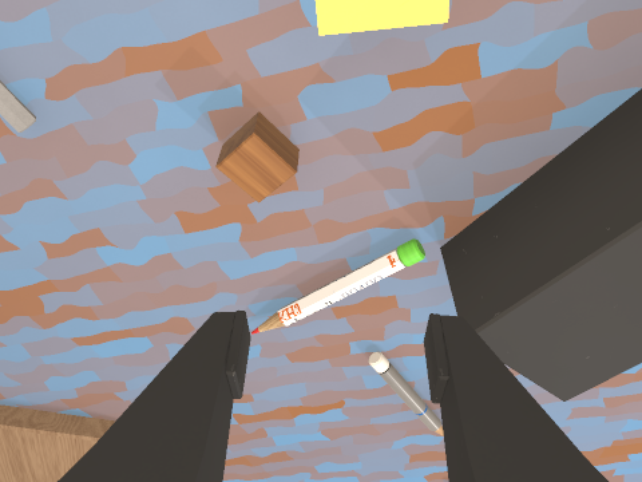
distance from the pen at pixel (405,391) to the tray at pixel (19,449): 0.25 m
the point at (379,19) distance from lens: 0.13 m
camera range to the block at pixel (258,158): 0.17 m
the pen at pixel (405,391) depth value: 0.27 m
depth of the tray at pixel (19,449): 0.33 m
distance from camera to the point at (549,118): 0.18 m
